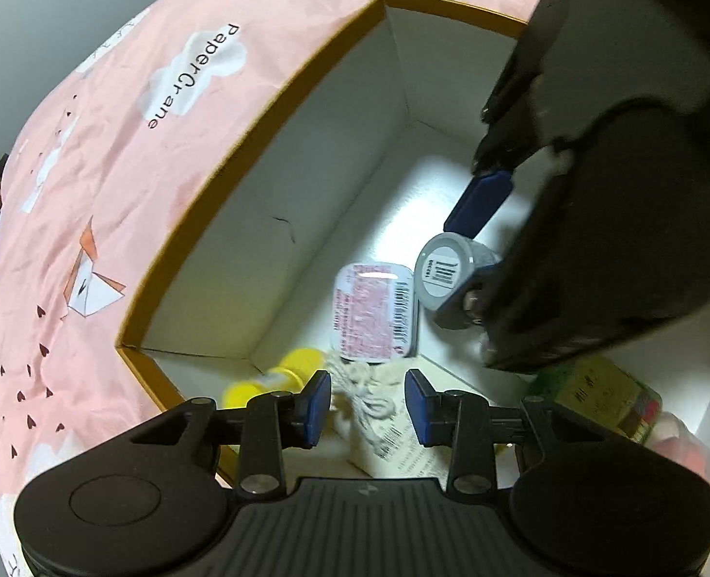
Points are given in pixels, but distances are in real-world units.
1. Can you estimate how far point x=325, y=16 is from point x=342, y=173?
About 0.279 metres.
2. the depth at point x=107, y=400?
About 0.213 metres.
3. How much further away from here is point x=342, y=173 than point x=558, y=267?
About 0.131 metres.
